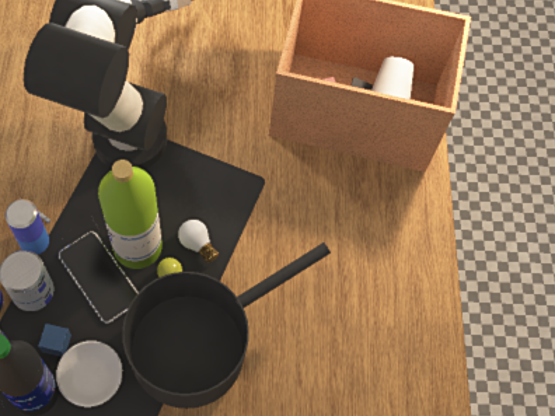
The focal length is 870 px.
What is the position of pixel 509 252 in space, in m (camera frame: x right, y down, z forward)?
(0.624, 0.119, 2.440)

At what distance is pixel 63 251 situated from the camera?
153.4cm

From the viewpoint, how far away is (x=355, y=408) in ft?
4.830

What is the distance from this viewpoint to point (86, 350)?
146.0 centimetres

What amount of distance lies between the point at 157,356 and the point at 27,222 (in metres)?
0.315

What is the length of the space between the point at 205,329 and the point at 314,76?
55.5 cm

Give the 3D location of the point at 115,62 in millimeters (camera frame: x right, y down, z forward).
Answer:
(-225, -203, 1196)

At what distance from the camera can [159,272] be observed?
4.948 ft

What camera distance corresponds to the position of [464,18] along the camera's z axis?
1537 mm

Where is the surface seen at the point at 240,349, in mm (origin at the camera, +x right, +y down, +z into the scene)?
(-64, 239, 1492)

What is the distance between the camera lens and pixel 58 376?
142.4 cm

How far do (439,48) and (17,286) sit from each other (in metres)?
0.865

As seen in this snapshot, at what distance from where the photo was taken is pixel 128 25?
1.450m

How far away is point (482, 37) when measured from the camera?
2.725 m

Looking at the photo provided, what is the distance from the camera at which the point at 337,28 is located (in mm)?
1639
